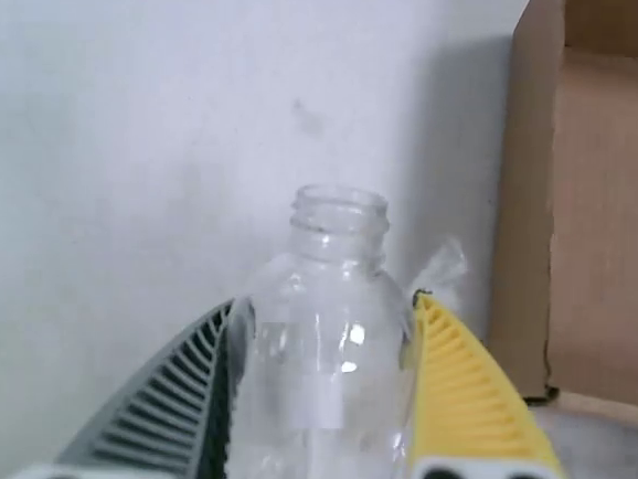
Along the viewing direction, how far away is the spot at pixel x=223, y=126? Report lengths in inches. About 9.1 inches.
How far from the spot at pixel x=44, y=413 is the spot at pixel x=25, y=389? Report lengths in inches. About 0.5 inches.
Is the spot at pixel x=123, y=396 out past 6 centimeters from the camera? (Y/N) Y.
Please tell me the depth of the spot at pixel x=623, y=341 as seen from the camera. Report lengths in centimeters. About 19.2 centimeters.
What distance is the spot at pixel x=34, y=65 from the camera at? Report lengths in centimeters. About 24.2 centimeters.
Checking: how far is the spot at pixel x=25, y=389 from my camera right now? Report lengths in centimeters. About 19.2 centimeters.
